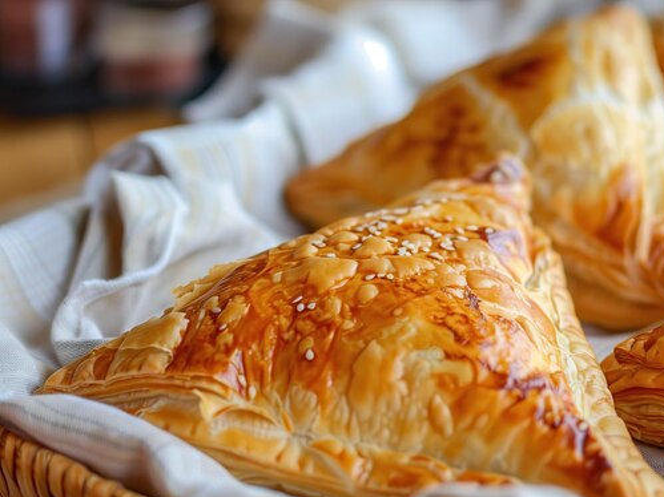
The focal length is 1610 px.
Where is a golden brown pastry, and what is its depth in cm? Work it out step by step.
Pixel: (389, 362)
Endpoints: (59, 372), (596, 367)
Size in the image = sqrt((596 - 59)^2 + (372 - 367)^2) = 537 px
Physical size: about 11.3 cm
Distance = focal length * physical size / size in the image = 1610 * 11.3 / 537 = 33.9 cm
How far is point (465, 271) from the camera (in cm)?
36.1
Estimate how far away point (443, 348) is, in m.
0.336
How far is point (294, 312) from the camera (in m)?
0.347
